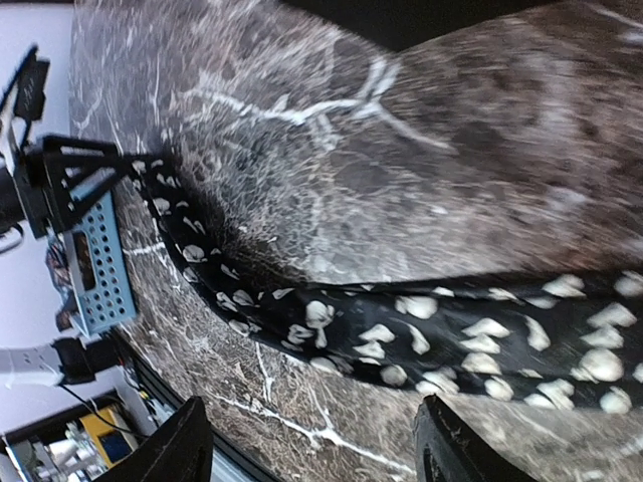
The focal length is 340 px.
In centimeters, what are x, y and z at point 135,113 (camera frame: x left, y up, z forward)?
(19.6, 14.1, 32.9)

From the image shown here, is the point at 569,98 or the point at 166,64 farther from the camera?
the point at 166,64

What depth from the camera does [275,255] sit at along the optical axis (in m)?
0.220

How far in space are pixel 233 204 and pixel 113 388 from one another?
85.2 centimetres

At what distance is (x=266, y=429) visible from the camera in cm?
28.3

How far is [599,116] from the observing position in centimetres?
9.1

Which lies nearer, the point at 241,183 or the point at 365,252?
the point at 365,252

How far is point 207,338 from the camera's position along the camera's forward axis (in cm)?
31.2

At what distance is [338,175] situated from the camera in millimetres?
176

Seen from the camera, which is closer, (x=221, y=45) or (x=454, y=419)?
(x=454, y=419)

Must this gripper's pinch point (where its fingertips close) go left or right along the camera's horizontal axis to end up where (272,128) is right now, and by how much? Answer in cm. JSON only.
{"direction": "left", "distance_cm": 2.4}

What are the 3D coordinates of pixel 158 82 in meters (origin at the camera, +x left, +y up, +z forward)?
(0.147, 0.152, 0.283)

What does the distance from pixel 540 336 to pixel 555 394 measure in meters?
0.032

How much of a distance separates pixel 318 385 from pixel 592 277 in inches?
7.04

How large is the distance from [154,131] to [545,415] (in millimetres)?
373

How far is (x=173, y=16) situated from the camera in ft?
0.818

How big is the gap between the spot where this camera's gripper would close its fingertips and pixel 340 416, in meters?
0.140

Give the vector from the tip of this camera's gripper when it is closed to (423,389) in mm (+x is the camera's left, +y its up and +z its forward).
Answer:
(-56, -22, 63)

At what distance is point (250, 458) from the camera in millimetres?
325

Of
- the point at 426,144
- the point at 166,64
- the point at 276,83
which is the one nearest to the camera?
the point at 426,144

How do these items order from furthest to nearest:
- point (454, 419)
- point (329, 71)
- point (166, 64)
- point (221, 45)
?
point (166, 64) > point (221, 45) > point (329, 71) > point (454, 419)

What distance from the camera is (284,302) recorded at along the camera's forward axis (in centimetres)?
20.9

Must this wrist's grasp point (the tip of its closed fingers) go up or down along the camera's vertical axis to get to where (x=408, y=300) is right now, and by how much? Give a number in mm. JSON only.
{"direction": "up", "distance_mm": 25}

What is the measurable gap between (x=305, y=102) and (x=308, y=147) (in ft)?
0.082

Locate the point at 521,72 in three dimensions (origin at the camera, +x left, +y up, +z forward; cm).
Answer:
(-8.2, 6.6, 10.6)

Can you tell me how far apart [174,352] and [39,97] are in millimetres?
317

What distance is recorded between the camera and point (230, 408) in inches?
12.58
